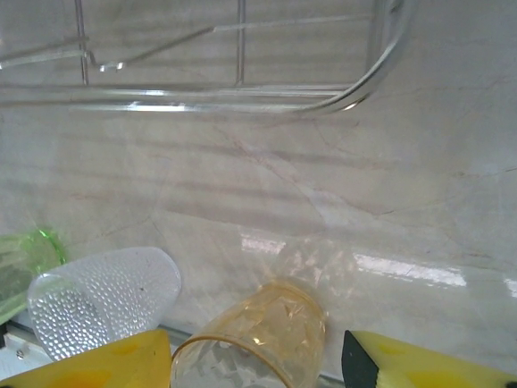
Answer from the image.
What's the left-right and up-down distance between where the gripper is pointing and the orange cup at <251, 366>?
left: 0.2 centimetres, then down: 7.8 centimetres
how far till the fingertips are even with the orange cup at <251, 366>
about 6.1 centimetres
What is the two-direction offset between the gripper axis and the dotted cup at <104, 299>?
left: 8.5 centimetres, then down: 5.8 centimetres
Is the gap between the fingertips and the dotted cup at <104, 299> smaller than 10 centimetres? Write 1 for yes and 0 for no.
0
